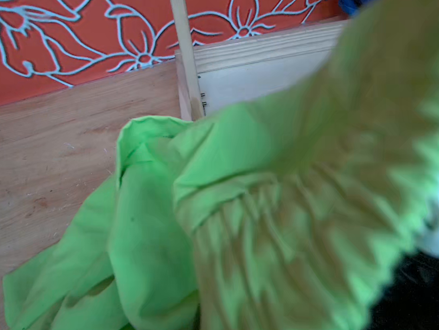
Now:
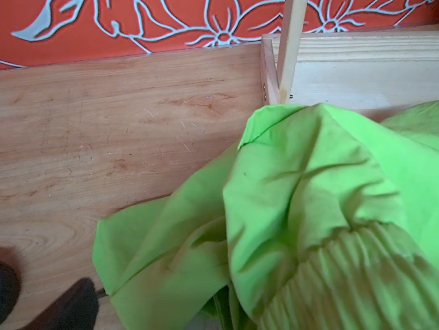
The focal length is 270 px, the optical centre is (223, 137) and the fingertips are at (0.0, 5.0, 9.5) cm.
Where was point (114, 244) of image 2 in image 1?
[20, 295]
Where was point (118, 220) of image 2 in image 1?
[25, 270]
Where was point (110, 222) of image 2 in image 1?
[16, 273]
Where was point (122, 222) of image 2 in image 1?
[29, 270]
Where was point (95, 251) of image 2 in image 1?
[6, 303]
